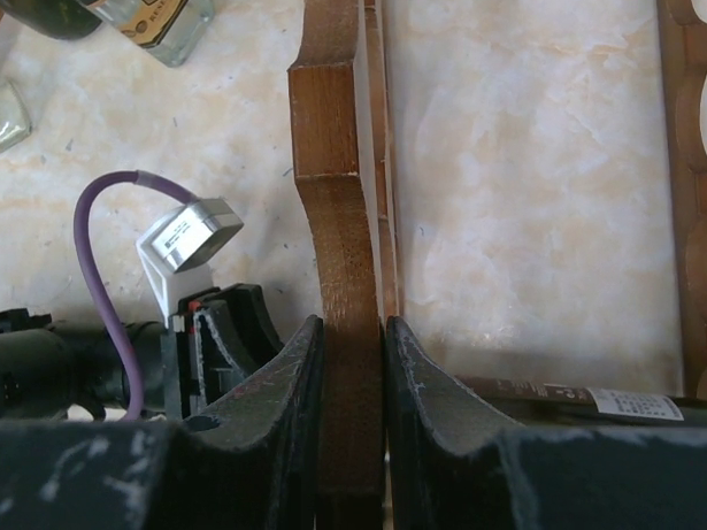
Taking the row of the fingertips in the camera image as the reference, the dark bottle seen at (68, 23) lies above it.
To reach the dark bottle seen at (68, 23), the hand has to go left.
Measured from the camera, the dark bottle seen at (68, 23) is 37.4 centimetres away.
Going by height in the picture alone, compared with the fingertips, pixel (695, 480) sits lower.
